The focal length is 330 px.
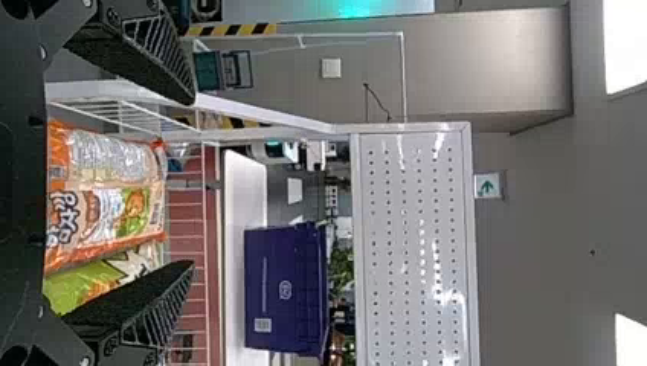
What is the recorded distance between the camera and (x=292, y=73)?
2.26 meters

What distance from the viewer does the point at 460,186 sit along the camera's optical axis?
0.51m

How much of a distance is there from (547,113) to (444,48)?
791mm

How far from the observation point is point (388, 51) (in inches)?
86.47

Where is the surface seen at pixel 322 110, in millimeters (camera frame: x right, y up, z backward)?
(-6, 480, -2232)

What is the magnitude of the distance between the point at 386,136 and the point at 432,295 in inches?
10.23

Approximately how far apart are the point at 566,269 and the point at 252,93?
240.2 cm

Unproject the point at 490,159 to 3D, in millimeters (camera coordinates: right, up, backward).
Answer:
(1540, 206, -3036)

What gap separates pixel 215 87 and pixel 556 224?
2376 mm

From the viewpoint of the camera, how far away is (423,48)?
7.104 ft

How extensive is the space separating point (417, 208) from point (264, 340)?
1123 mm

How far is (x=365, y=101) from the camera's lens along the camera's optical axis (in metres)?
2.21

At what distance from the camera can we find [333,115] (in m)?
2.23

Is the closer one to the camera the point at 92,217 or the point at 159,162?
the point at 92,217

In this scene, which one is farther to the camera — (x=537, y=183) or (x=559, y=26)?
(x=537, y=183)

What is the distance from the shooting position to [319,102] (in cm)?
223.5

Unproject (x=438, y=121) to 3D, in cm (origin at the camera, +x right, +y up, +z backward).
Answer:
(78.9, 41.5, -226.4)

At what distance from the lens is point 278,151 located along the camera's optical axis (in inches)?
129.22

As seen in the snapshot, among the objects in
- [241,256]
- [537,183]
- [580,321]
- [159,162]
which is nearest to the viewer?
[159,162]

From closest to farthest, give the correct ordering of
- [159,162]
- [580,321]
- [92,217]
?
[92,217], [159,162], [580,321]

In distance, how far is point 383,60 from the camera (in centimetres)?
219.8

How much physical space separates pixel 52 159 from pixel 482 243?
11.180 feet

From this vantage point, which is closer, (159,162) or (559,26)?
(159,162)
